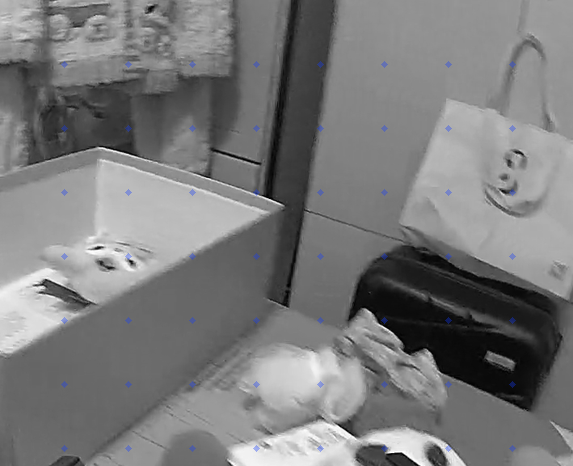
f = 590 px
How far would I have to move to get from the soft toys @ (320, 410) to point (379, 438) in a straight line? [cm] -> 7 centimeters
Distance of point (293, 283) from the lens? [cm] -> 134 centimeters
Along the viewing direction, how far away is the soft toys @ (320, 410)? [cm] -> 39 centimeters
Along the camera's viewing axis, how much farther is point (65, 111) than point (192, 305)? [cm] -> 119 centimeters
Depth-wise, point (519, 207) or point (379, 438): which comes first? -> Point (379, 438)
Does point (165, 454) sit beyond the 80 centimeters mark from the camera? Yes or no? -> No
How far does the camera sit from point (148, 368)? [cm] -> 37 centimeters
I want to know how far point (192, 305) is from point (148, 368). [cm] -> 5 centimeters
